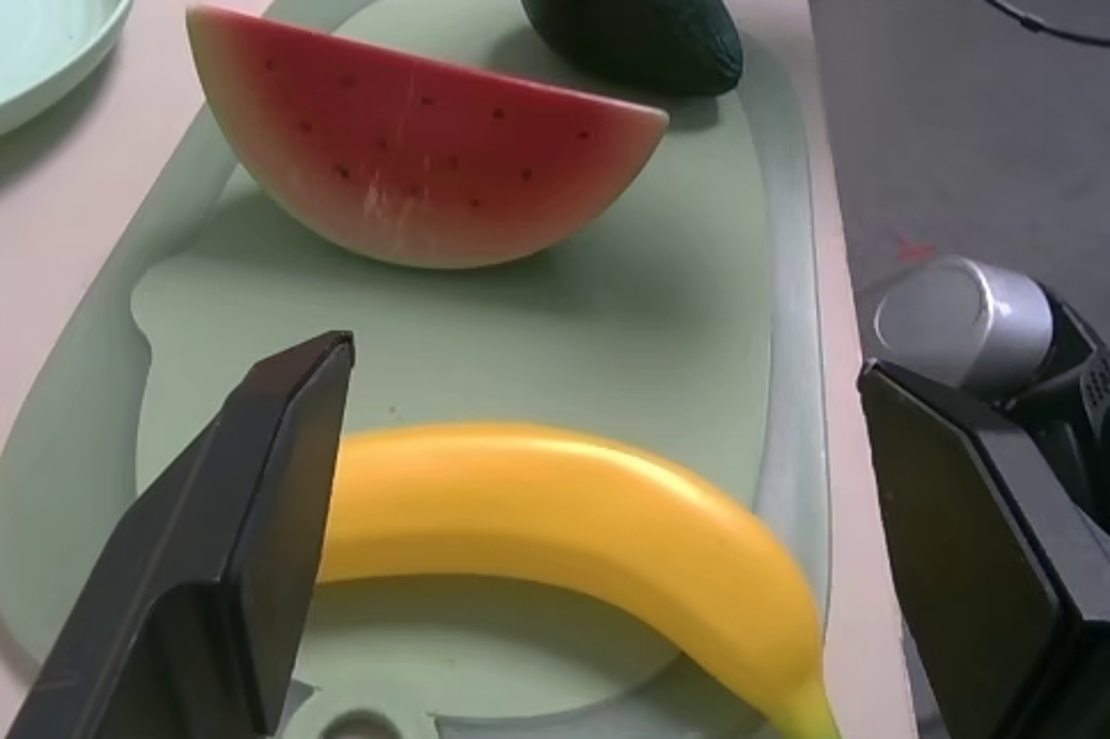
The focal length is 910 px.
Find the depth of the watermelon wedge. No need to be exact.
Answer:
25 centimetres
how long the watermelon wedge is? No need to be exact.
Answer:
11 centimetres
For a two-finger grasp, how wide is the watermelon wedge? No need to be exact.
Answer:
6 centimetres
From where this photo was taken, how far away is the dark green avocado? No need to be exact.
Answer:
33 centimetres
